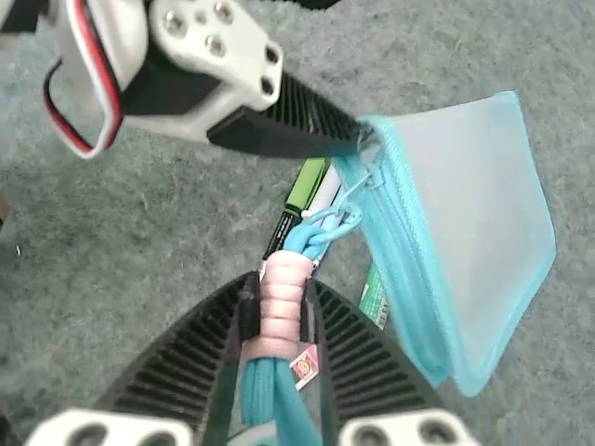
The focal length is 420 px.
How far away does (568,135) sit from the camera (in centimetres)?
37.5

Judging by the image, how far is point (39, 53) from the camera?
0.278 metres

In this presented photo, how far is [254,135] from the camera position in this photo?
135 mm

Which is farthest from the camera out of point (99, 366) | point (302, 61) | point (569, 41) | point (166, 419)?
point (569, 41)

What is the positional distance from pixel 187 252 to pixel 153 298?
0.035 m

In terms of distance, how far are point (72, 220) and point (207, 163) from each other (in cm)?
9.1

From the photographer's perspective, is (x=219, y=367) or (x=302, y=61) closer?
(x=219, y=367)

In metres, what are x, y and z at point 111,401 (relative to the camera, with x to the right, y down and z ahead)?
(-0.037, 0.033, 0.079)

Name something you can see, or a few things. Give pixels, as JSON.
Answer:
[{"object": "zip", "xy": [395, 255]}, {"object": "pink-wrapped pull cord", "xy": [282, 313]}, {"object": "pouch", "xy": [465, 215]}]

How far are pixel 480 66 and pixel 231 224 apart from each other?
0.254 metres

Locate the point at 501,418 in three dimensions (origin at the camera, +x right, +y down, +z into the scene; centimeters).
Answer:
(13.7, 13.7, 29.6)

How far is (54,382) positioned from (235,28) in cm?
23.5

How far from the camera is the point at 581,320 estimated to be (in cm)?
33.8

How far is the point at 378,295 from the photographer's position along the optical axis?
282 mm

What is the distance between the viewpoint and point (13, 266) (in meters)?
0.251

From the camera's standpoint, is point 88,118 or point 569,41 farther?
point 569,41

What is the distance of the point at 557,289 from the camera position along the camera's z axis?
13.27 inches

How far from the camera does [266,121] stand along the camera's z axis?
131 mm
